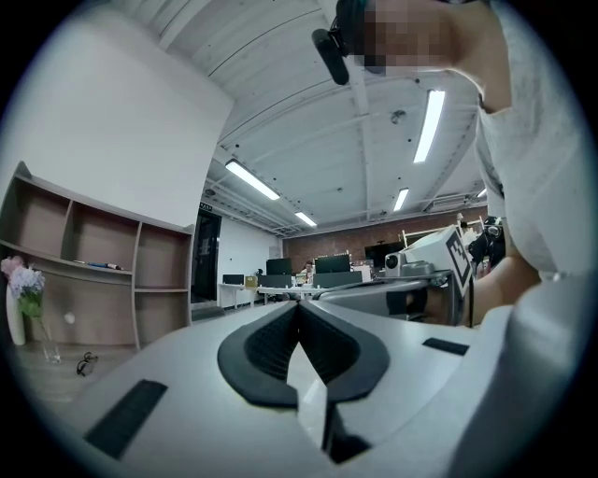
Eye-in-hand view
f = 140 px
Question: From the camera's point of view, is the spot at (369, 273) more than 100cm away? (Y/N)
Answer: Y

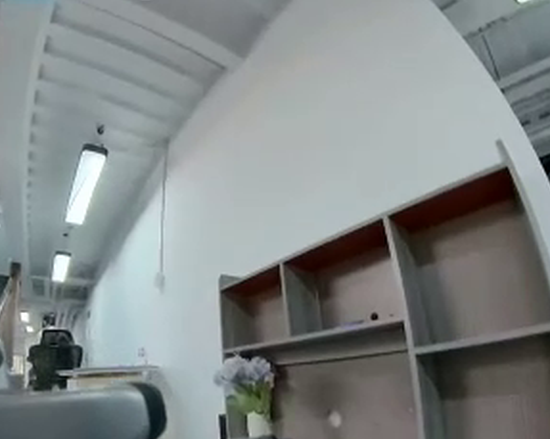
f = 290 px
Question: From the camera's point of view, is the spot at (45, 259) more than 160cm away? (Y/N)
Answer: Y

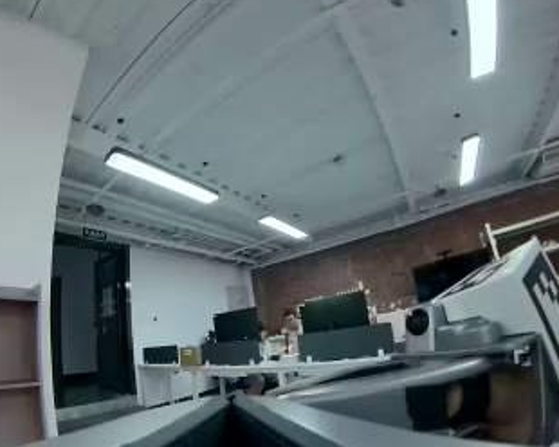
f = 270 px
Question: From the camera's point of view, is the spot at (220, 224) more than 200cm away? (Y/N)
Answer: Y

